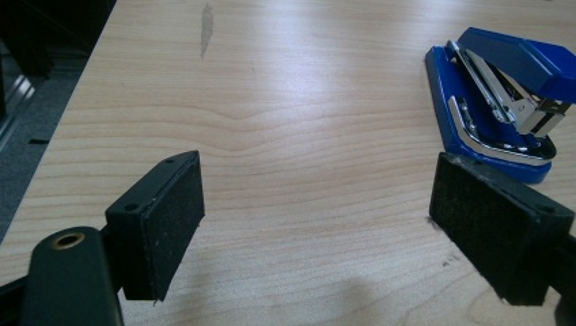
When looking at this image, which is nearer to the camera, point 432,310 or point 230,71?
point 432,310

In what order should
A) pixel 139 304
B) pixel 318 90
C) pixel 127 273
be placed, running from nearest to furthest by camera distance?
1. pixel 127 273
2. pixel 139 304
3. pixel 318 90

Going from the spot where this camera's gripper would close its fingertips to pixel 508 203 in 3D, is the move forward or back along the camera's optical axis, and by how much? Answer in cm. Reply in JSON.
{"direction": "back", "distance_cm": 4.5}

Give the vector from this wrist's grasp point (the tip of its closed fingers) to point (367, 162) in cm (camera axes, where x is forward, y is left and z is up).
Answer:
(4.8, -3.4, 0.8)

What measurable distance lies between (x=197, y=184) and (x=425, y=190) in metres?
0.118

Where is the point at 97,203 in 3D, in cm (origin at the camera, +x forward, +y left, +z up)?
(12.4, 8.1, -1.7)

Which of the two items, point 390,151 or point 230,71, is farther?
point 230,71

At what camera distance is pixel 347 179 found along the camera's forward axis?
151mm

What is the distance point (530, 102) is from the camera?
0.491 ft

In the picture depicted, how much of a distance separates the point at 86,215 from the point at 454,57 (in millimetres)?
260

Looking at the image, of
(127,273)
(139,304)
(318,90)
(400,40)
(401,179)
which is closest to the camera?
(127,273)

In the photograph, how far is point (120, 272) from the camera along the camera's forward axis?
0.066 m

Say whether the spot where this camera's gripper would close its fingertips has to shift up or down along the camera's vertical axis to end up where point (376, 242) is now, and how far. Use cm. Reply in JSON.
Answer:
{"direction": "down", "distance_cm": 2.8}

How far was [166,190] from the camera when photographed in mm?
72

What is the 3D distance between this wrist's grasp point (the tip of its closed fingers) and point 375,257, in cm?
4.4

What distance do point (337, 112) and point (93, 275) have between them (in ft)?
0.521

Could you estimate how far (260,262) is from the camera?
11.7cm

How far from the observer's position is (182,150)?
0.149m

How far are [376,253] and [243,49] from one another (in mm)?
171

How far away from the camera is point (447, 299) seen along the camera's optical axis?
0.386 feet

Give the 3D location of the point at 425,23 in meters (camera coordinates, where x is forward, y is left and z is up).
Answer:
(0.305, -0.143, 0.145)

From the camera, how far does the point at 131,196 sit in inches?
2.69

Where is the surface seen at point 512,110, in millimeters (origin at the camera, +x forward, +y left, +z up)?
(162, -124, 29)

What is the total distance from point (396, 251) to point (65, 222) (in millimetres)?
137

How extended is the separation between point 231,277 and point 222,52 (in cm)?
16.3

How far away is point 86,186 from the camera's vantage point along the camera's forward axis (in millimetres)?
128
